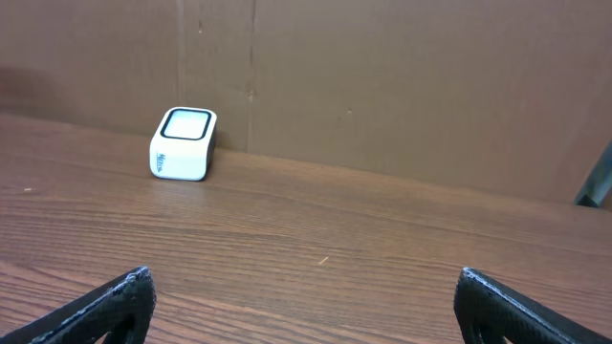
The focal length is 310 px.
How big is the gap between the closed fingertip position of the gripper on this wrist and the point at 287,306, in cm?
23.8

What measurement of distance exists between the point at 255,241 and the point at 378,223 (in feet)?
0.617

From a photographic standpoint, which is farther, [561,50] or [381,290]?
[561,50]

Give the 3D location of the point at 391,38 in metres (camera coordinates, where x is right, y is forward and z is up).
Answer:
(0.152, 0.533, 0.228)

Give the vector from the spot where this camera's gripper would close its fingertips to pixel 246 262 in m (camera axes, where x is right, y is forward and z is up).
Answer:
(-0.066, 0.264, -0.071)

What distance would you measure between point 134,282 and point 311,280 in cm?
28.3

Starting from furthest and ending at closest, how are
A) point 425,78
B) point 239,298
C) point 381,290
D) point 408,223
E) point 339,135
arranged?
point 339,135, point 425,78, point 408,223, point 381,290, point 239,298

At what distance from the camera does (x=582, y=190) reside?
60.6 cm

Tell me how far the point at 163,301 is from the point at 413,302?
258 millimetres

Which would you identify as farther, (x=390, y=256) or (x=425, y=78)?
(x=425, y=78)

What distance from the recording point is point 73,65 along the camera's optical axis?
2.046ft

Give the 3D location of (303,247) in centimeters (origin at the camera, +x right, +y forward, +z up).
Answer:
(0.0, 39.7, -9.7)

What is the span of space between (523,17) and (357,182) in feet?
1.256

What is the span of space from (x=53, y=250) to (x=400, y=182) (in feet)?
1.769

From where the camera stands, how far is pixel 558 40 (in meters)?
0.506

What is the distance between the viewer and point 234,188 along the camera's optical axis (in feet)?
1.660

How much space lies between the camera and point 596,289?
39.3 cm

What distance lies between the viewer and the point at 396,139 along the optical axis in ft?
1.986

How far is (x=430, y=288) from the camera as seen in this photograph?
35.8cm

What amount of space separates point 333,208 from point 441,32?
1.145 feet

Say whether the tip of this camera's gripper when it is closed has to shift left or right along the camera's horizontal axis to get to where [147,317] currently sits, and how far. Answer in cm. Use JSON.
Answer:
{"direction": "left", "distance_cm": 4.6}

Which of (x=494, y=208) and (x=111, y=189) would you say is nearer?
(x=111, y=189)

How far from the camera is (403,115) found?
584 mm

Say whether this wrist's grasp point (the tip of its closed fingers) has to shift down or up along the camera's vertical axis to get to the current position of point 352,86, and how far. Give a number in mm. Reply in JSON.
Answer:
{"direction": "up", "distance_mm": 191}

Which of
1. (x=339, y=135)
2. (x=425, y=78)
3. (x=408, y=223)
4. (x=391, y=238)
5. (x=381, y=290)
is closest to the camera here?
(x=381, y=290)

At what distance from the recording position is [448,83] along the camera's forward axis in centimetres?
55.2

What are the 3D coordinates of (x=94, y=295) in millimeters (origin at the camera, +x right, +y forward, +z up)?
(-49, 72, -29)
